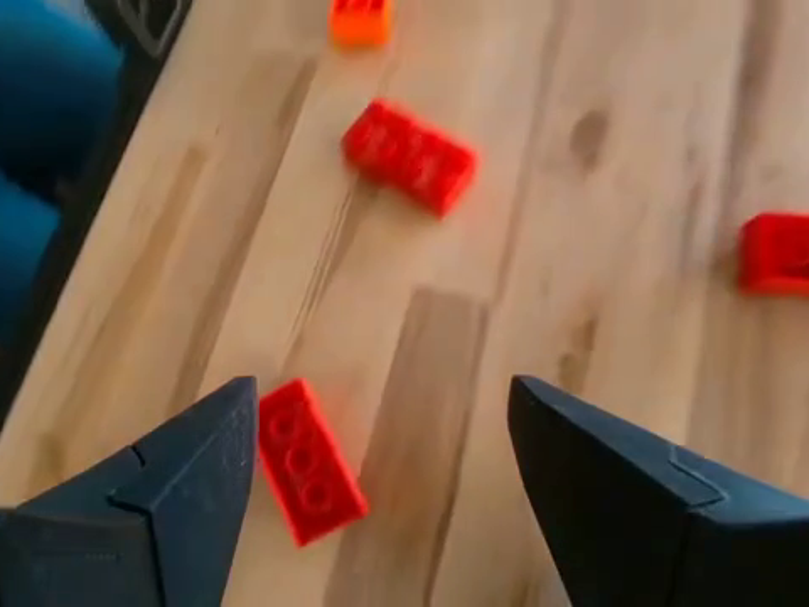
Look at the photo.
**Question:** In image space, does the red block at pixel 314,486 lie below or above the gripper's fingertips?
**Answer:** below

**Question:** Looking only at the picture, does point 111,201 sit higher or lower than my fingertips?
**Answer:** higher

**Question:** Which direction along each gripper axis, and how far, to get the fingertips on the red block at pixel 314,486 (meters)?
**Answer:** left: 0.020 metres, down: 0.095 metres, forward: 0.091 metres

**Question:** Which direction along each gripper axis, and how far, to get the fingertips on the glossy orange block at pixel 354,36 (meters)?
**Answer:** left: 0.000 metres, up: 0.090 metres, forward: 0.245 metres

